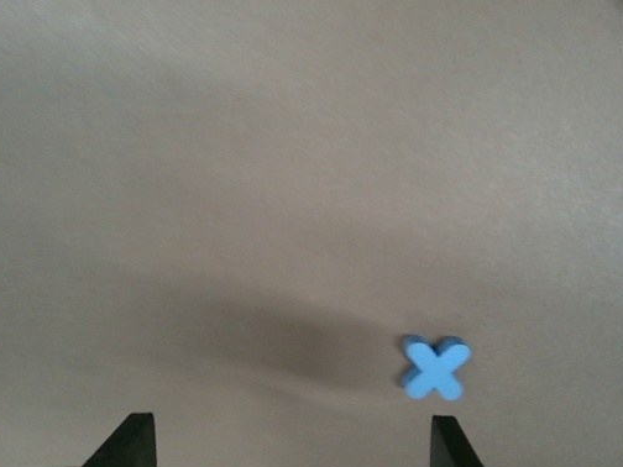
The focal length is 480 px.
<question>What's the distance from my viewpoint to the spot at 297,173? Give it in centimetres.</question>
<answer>17.7 centimeters</answer>
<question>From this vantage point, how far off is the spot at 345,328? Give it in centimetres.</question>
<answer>18.7 centimeters</answer>
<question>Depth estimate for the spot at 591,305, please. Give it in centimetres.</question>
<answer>18.1 centimeters</answer>
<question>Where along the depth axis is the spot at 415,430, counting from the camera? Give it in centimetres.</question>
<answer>19.4 centimeters</answer>
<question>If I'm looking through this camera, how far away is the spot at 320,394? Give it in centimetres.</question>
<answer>19.2 centimeters</answer>
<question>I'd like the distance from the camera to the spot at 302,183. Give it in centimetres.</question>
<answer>17.7 centimeters</answer>
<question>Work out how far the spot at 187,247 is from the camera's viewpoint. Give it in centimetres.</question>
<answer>18.3 centimeters</answer>
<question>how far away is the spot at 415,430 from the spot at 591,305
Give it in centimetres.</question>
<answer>8.6 centimeters</answer>
